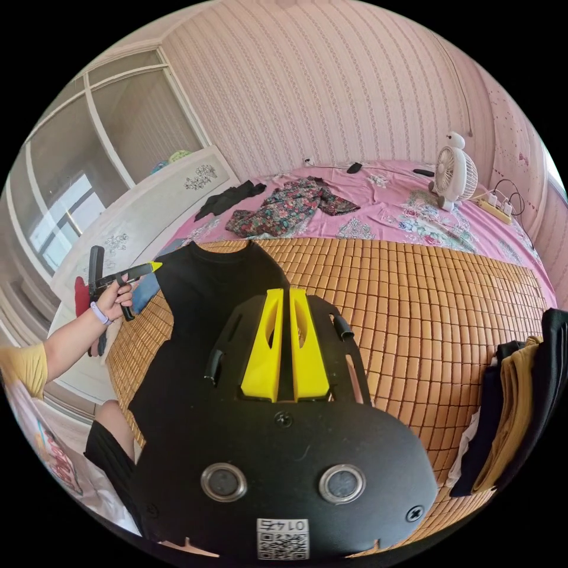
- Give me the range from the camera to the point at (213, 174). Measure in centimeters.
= 124.4
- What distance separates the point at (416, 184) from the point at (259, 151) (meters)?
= 1.315
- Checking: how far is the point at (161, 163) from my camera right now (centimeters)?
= 99.0
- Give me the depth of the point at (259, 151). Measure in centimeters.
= 119.6
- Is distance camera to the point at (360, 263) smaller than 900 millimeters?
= Yes.
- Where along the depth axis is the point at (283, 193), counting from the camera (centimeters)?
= 64.1
